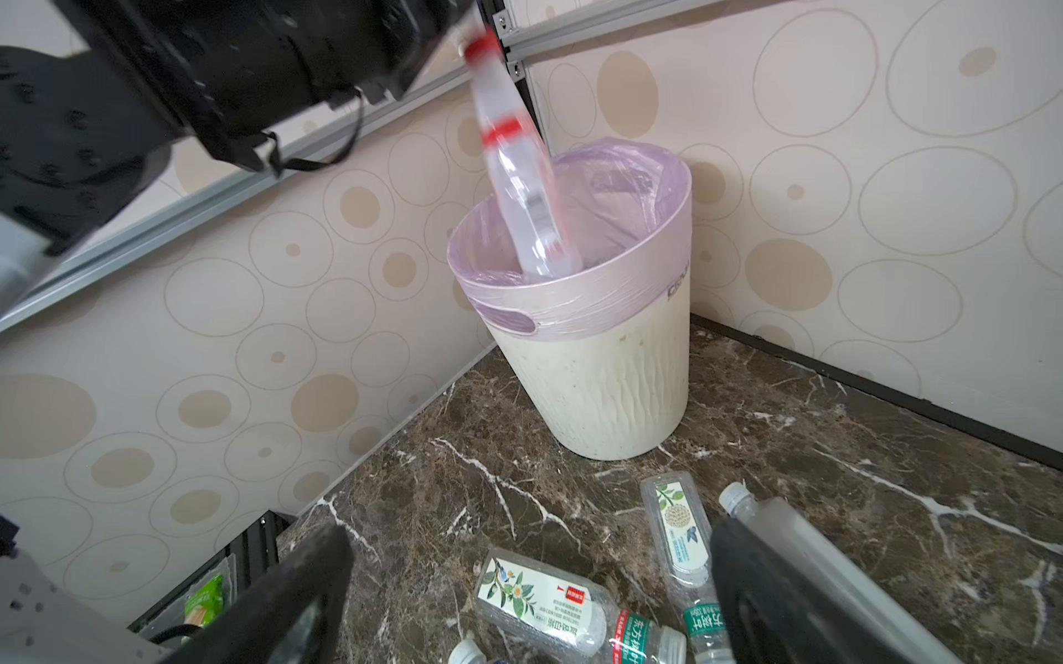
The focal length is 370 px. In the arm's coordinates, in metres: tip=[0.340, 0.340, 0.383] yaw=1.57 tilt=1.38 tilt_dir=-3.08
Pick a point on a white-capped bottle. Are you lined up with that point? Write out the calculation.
White-capped bottle: pixel (806, 552)
Where the gripper would land if it went straight down: below the picture
Offset right in the picture ≈ 0.153 m
Offset up in the picture ≈ 0.095 m
Picture right, in the arm's axes = (cos(yaw), sin(yaw)) = (cos(1.57), sin(1.57)) = (0.001, 1.000)
Picture up, in the arm's axes = (-sin(yaw), cos(yaw)) = (-1.000, 0.001)
Move = offset right * picture right + offset up * picture up = 0.153 * (0.001, 1.000) + 0.095 * (-1.000, 0.001) = (-0.095, 0.153) m
Target = tip + move = (0.340, 0.340) + (-0.095, 0.153) = (0.245, 0.493) m
Distance to move = sqrt((-0.095)^2 + 0.153^2) = 0.180 m
Lined up (within 0.02 m)? 0.180 >= 0.02, so no
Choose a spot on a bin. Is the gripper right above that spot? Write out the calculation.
Bin: pixel (604, 379)
Where the gripper would land if it went straight down: below the picture
Offset right in the picture ≈ 0.018 m
Offset up in the picture ≈ 0.225 m
Picture right, in the arm's axes = (cos(yaw), sin(yaw)) = (cos(1.57), sin(1.57)) = (0.001, 1.000)
Picture up, in the arm's axes = (-sin(yaw), cos(yaw)) = (-1.000, 0.001)
Move = offset right * picture right + offset up * picture up = 0.018 * (0.001, 1.000) + 0.225 * (-1.000, 0.001) = (-0.225, 0.018) m
Target = tip + move = (0.340, 0.340) + (-0.225, 0.018) = (0.115, 0.358) m
Distance to move = sqrt((-0.225)^2 + 0.018^2) = 0.226 m
Lined up (within 0.02 m)? 0.226 >= 0.02, so no
